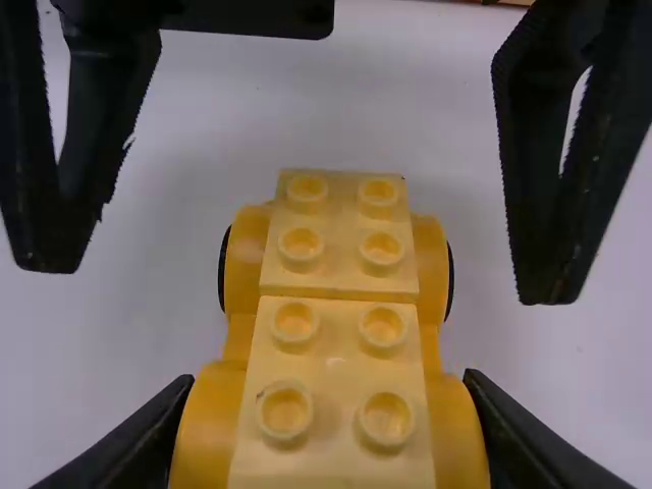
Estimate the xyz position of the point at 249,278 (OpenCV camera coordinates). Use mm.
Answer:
(-19, 7, 95)

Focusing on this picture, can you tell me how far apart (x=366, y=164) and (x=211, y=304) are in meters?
0.10

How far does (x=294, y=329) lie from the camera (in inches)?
2.97

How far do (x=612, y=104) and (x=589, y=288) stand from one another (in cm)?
10.3

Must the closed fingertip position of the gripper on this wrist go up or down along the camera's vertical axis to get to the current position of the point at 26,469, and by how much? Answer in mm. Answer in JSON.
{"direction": "down", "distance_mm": 18}

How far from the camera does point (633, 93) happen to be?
0.211ft

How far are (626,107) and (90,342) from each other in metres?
0.14

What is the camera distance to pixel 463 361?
12.3cm

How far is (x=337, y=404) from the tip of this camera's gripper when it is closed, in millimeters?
31

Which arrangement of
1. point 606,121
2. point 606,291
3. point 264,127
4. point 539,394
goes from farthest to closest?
point 264,127 > point 606,291 > point 539,394 > point 606,121

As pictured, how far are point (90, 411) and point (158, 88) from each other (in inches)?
6.81

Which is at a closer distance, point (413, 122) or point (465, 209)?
point (465, 209)

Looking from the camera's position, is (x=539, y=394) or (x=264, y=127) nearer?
(x=539, y=394)

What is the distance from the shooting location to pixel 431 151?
0.20 m

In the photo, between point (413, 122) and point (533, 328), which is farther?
point (413, 122)

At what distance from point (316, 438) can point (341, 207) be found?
4.9cm

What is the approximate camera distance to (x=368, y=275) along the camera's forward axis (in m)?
0.08

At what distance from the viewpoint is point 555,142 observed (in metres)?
0.10

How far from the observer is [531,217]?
87mm

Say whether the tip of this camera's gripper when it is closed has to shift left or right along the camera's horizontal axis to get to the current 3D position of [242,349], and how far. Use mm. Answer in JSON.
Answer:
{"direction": "left", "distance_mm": 19}

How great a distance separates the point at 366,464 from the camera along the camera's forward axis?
0.06 metres

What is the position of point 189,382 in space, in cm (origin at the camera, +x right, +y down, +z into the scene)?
(-2.8, 2.8, 8.2)

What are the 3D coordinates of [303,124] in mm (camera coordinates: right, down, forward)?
(-12, -63, 202)

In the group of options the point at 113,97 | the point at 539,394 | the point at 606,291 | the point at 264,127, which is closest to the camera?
the point at 113,97

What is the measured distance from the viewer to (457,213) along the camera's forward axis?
168 mm

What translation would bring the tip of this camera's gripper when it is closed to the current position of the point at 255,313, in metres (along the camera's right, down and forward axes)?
(-0.018, -0.019, 0.003)
